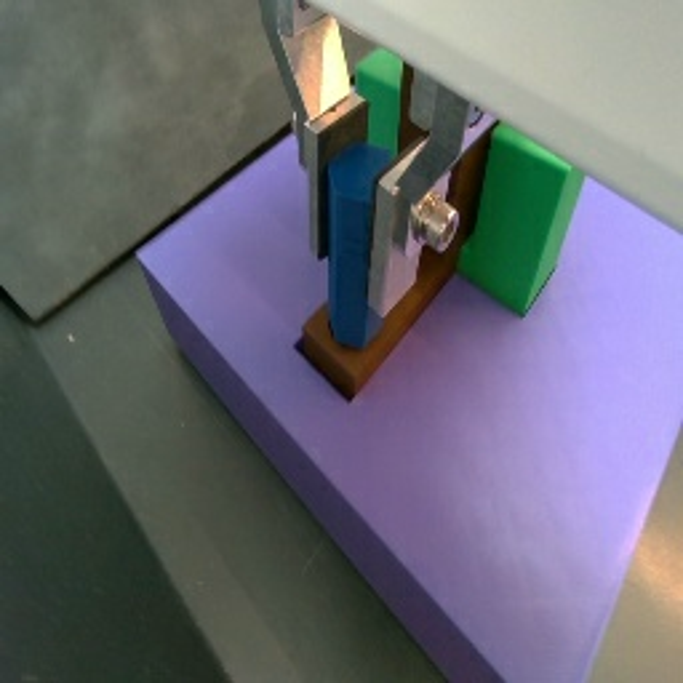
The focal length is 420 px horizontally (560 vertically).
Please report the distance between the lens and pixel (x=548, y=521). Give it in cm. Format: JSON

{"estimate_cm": 13.9}

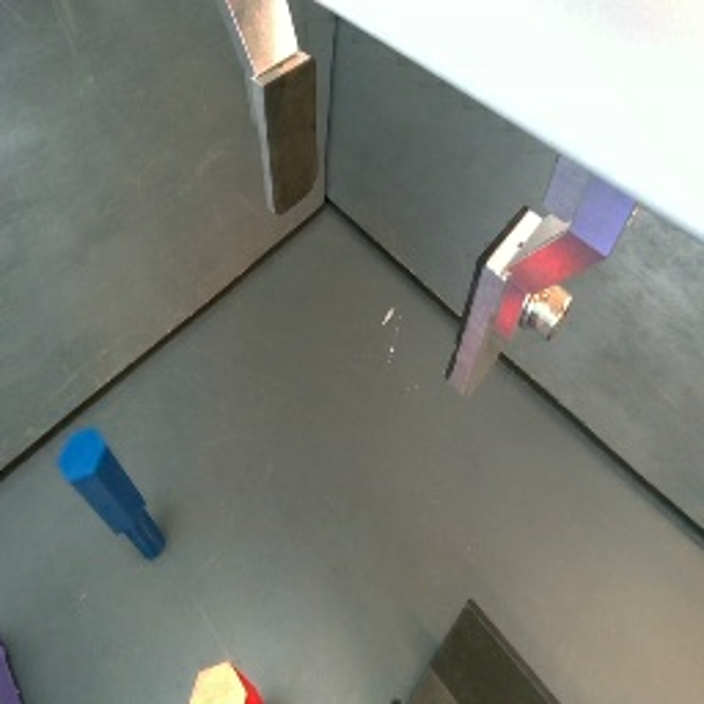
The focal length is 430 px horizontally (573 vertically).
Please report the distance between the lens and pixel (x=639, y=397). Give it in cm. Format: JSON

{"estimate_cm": 30.0}

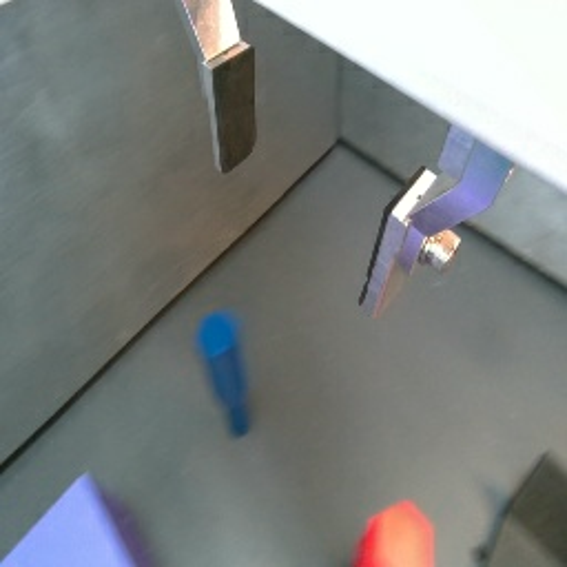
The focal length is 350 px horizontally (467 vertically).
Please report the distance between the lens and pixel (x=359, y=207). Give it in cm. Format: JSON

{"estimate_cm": 37.4}

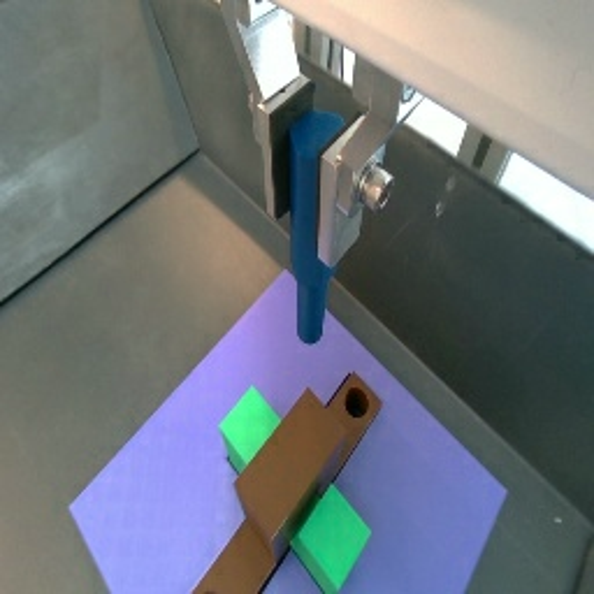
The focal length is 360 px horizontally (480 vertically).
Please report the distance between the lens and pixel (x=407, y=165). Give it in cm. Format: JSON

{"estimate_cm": 32.0}

